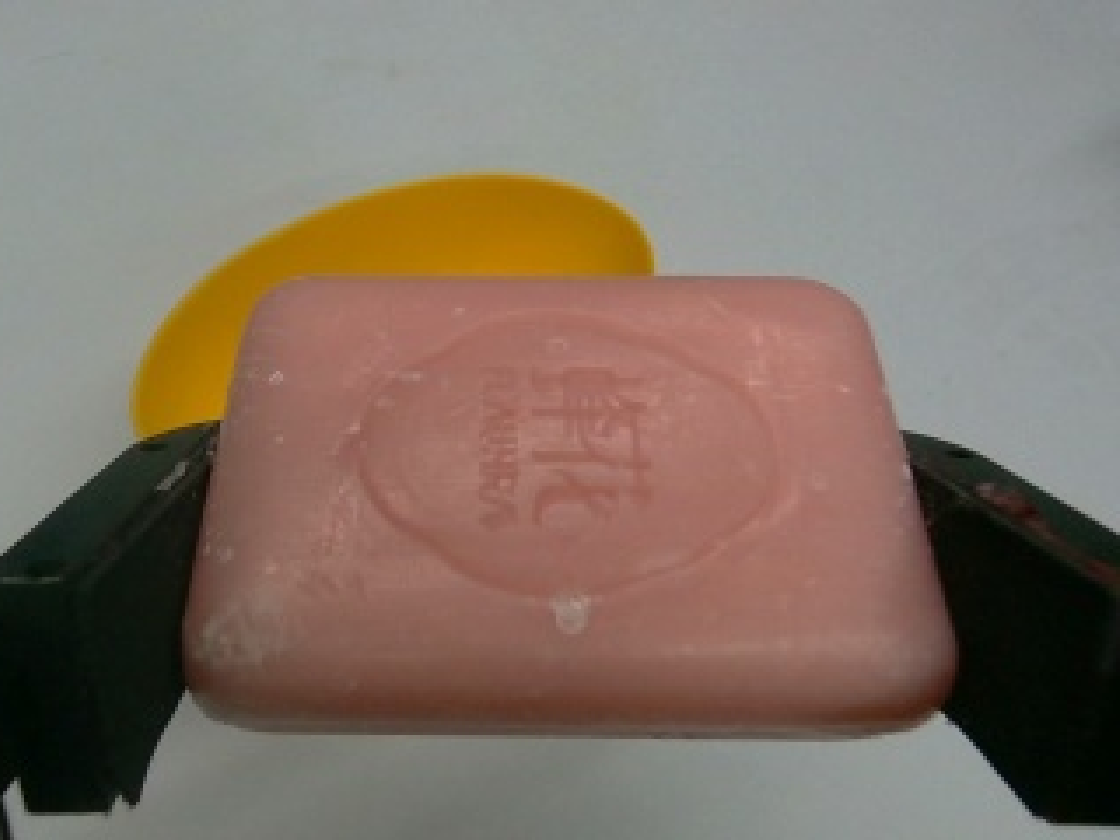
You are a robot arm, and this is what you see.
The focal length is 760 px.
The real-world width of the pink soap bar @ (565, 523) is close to 0.049 m.
